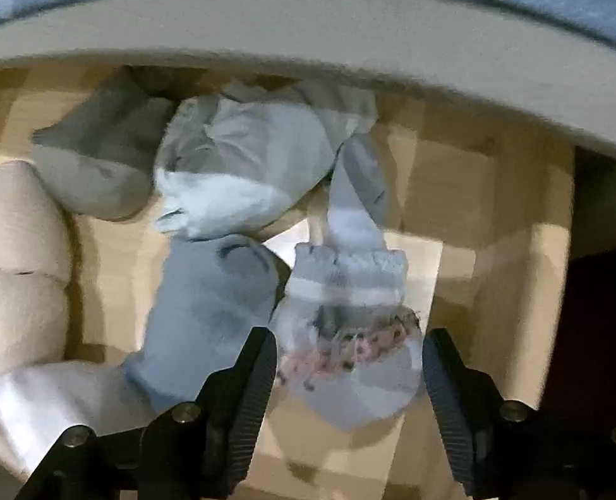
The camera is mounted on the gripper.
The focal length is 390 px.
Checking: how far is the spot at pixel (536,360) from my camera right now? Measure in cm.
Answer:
~11.2 centimeters.
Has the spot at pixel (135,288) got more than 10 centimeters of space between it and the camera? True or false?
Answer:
True.
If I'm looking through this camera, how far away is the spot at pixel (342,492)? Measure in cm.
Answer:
~17.7 centimeters.
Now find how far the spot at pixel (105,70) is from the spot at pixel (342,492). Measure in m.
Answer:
~0.306 meters.
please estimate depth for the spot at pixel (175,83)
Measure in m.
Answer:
~0.218 meters.
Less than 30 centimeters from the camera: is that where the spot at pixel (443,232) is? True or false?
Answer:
True.
